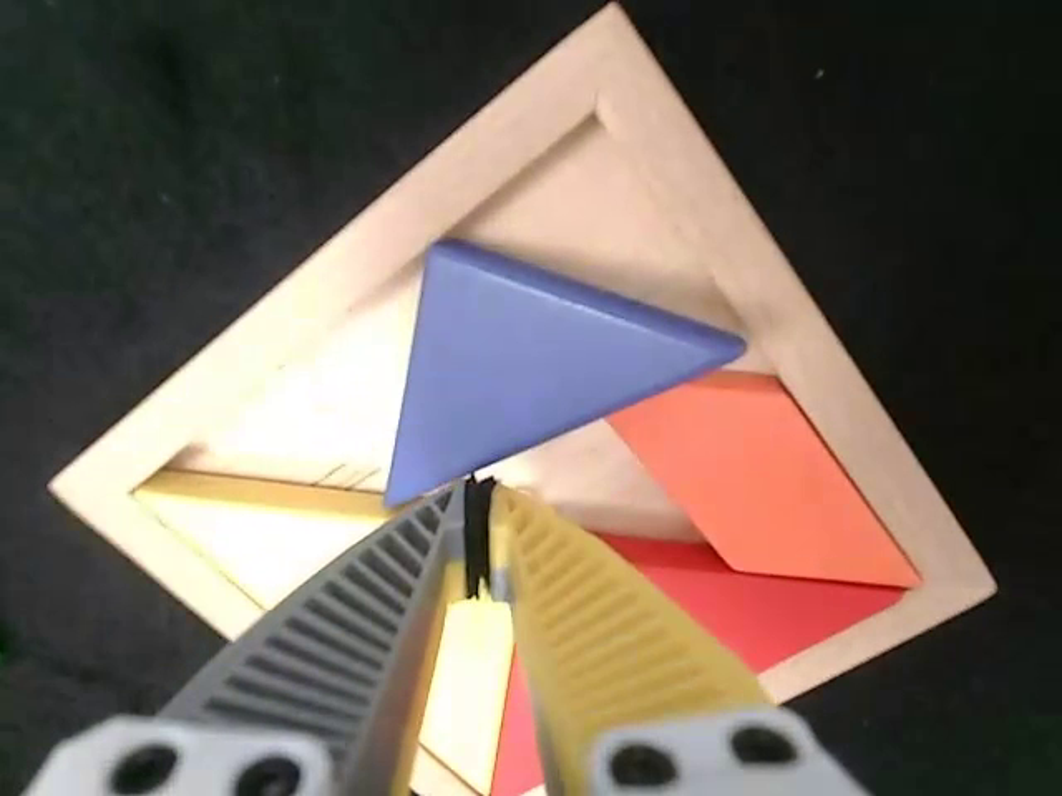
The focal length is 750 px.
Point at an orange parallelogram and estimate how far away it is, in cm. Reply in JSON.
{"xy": [754, 473], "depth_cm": 12.6}
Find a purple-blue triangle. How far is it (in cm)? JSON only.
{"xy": [531, 367], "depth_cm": 11.2}
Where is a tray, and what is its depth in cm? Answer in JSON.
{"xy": [780, 315], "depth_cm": 11.5}
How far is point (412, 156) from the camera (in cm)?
11.2
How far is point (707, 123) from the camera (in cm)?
10.9
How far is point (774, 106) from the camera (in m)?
0.108
